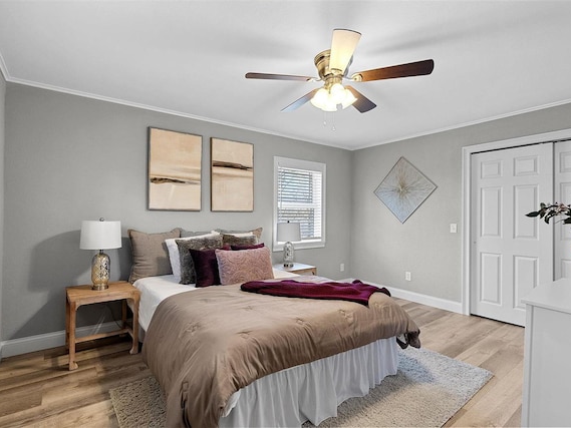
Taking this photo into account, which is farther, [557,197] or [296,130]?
[296,130]

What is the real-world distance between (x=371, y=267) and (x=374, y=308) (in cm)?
304

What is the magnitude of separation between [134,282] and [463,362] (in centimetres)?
313

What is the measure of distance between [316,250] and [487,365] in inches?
106

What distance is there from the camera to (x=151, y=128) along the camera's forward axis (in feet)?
11.2

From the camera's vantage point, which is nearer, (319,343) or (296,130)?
(319,343)

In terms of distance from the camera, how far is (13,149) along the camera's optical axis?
106 inches

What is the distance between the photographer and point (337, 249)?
5.33 metres

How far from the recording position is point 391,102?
3309 mm

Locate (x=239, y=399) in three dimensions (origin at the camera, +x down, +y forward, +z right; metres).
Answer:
(0.99, 1.64, -0.25)

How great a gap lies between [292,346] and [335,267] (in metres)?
3.58

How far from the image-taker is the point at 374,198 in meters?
5.18

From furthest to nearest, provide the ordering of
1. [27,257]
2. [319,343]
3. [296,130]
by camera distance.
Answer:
[296,130], [27,257], [319,343]

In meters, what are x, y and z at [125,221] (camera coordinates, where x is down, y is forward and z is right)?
(0.08, 3.27, -1.72)

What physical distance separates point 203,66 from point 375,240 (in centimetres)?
379

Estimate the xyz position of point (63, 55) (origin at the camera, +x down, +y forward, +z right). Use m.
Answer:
(-1.22, 2.31, -1.70)

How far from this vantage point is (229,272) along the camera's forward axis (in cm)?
289

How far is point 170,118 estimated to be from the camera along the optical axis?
3.57 m

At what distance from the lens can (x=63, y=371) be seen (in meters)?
2.47

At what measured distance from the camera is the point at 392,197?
491 cm

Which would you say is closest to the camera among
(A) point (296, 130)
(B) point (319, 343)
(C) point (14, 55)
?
(B) point (319, 343)

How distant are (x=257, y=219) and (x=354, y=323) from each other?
96.4 inches

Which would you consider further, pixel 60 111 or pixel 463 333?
pixel 463 333
